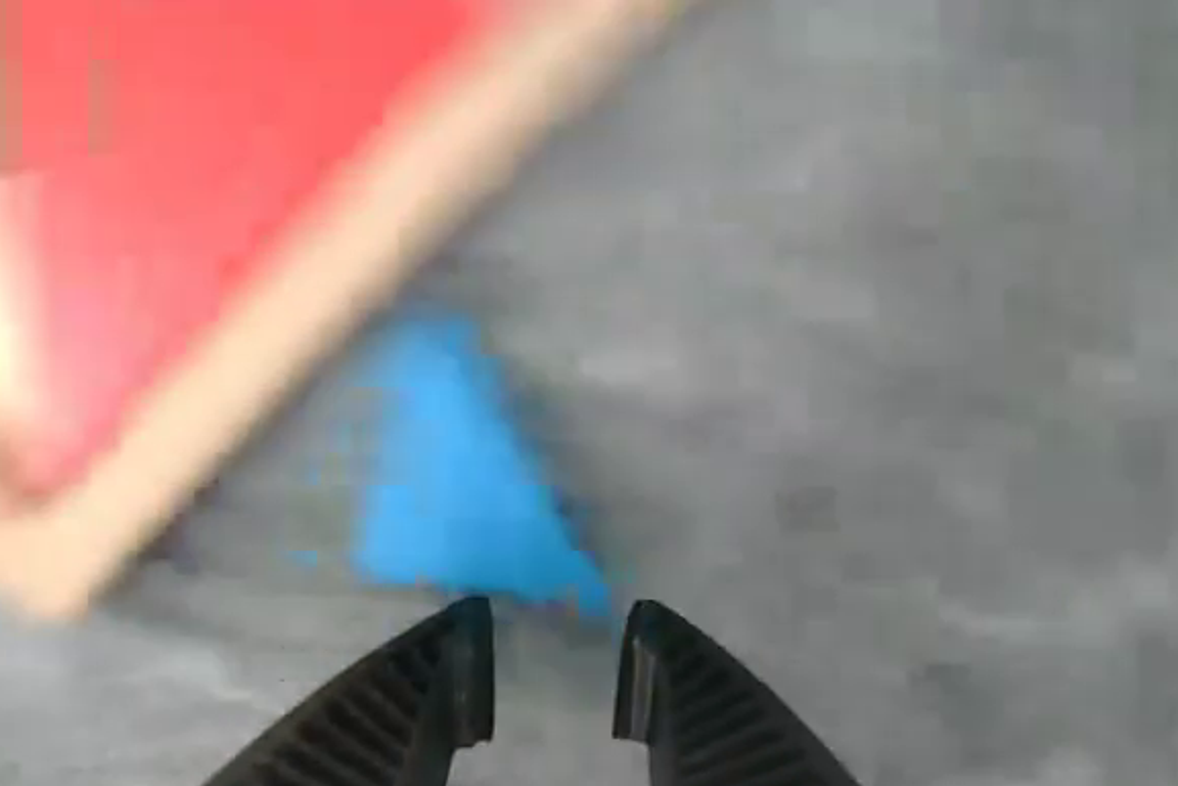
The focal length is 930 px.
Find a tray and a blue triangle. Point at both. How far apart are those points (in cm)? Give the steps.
Tray: at (342, 301), depth ≈ 10.7 cm
Blue triangle: at (452, 488), depth ≈ 12.4 cm
Gap in the image plane ≈ 2.4 cm
Depth gap = 12.4 - 10.7 = 1.7 cm
Distance = √(gap in the image plane² + depth gap²) = √(2.4² + 1.7²) = 2.9 cm
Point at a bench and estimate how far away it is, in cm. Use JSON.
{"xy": [915, 404], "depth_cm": 12.5}
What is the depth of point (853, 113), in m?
0.114
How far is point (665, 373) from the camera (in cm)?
12.2
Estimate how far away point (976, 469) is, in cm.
12.8
